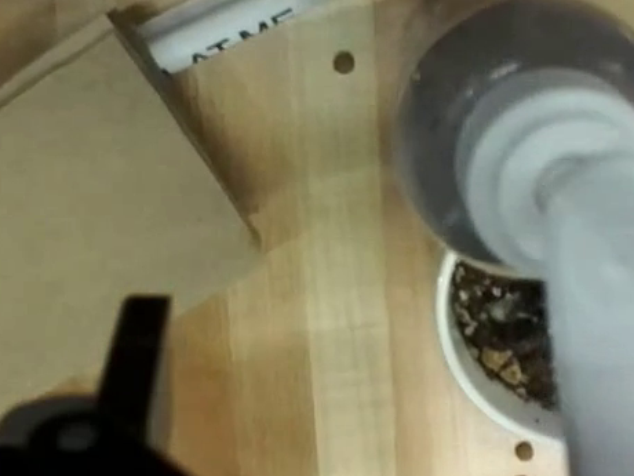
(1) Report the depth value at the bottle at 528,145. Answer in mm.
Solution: 125mm
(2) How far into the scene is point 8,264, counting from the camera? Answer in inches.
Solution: 12.0in
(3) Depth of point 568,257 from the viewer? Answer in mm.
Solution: 105mm
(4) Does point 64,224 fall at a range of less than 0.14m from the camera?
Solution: No
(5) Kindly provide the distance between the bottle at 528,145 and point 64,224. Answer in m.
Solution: 0.203m
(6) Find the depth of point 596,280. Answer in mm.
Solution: 103mm
